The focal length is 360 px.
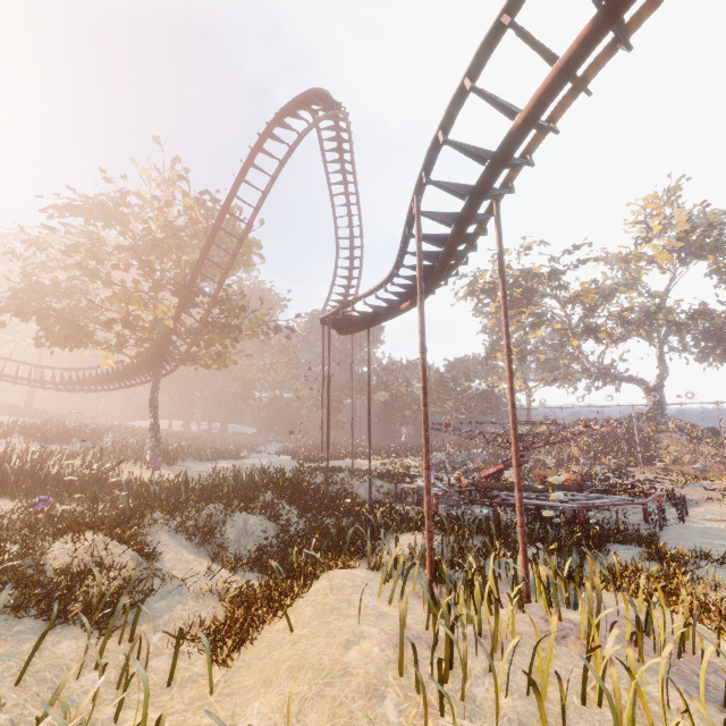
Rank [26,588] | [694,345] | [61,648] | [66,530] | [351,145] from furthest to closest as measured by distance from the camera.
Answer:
[694,345] > [351,145] > [66,530] > [26,588] > [61,648]

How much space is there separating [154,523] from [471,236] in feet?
41.4

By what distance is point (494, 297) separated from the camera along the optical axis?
48156 mm

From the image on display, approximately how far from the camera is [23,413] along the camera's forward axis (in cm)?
4525

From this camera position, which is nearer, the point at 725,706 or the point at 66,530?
the point at 725,706

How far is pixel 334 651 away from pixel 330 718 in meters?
1.14

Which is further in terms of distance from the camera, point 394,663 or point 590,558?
point 590,558

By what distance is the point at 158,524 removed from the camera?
36.3 ft

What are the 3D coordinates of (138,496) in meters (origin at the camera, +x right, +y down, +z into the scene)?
(-9.05, 5.38, 14.66)

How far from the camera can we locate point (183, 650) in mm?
6578

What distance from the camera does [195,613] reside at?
26.2 feet

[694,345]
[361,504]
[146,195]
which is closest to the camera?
[361,504]

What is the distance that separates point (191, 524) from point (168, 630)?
489cm

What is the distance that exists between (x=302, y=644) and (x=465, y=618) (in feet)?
10.2

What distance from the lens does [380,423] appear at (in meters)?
64.1

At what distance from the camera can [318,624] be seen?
6.79 m

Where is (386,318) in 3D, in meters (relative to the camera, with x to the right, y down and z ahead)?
(1.00, -1.93, 15.64)

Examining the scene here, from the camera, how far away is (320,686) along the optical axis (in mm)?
4844

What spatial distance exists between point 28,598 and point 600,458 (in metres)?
45.2

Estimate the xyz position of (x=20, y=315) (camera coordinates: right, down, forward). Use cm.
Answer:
(-1823, -251, 1934)

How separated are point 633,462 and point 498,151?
41.9 m

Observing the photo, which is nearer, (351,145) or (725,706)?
(725,706)

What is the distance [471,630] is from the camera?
6281 millimetres
